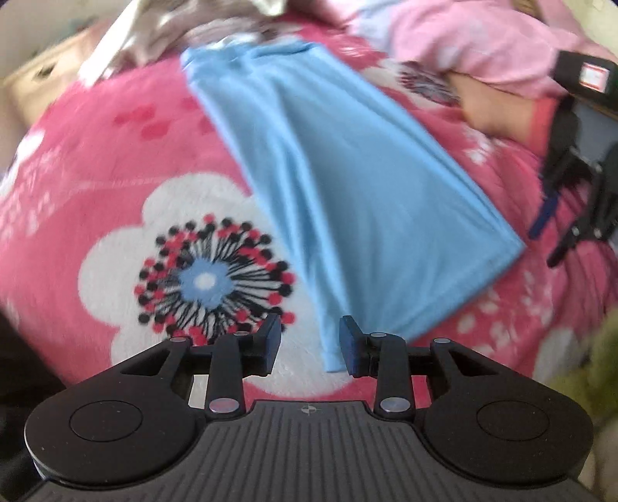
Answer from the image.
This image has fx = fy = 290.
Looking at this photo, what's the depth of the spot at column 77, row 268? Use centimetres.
21.7
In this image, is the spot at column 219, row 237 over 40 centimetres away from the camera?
No.
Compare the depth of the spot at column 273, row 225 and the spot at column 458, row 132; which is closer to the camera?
spot at column 273, row 225
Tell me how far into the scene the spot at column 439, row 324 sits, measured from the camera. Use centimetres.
21.5
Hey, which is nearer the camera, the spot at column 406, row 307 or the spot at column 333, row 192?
spot at column 406, row 307
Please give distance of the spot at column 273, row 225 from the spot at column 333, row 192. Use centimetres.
6.4
